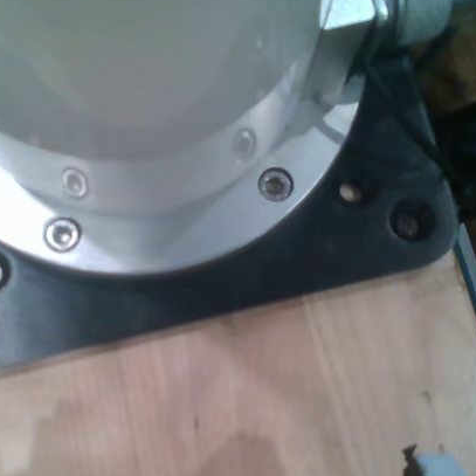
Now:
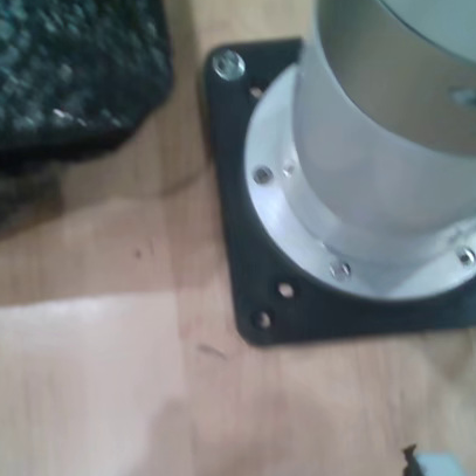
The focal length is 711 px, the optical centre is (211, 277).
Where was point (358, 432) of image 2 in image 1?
out of view
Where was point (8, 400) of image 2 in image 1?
out of view
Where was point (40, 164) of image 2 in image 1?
out of view
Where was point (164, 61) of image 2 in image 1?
out of view
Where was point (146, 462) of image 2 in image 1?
out of view
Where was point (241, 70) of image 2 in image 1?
out of view
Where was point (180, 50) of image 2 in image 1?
out of view
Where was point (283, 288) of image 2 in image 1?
out of view
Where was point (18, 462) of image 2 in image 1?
out of view
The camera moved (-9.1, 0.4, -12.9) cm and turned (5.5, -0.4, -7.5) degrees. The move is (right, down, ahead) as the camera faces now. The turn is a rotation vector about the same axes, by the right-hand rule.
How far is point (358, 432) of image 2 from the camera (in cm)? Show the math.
Same point in image 1: out of view, so can't triangulate
Estimated depth ≈ 30.4 cm
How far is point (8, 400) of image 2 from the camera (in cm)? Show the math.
Same point in image 1: out of view, so can't triangulate
Estimated depth ≈ 30.1 cm
